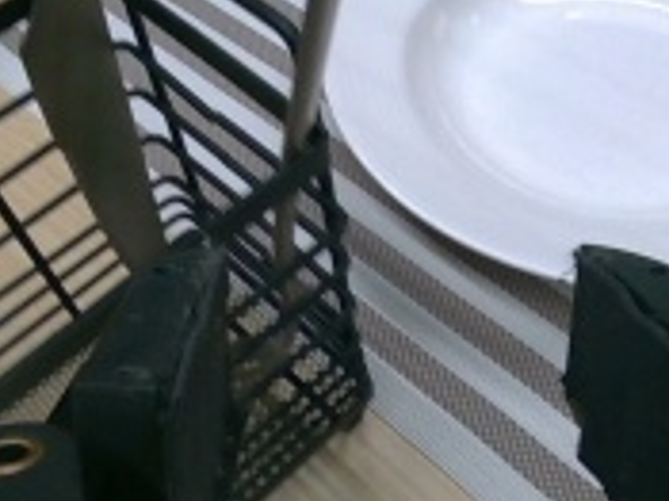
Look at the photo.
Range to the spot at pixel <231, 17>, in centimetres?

36.5 cm.

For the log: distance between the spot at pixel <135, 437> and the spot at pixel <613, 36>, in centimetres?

30.5 cm.

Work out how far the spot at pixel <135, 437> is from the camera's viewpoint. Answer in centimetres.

7.0 cm.

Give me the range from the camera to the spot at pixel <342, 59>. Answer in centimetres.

29.3 cm.

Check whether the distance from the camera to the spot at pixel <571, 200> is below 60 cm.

Yes.

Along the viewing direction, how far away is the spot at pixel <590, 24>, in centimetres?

33.3 cm.

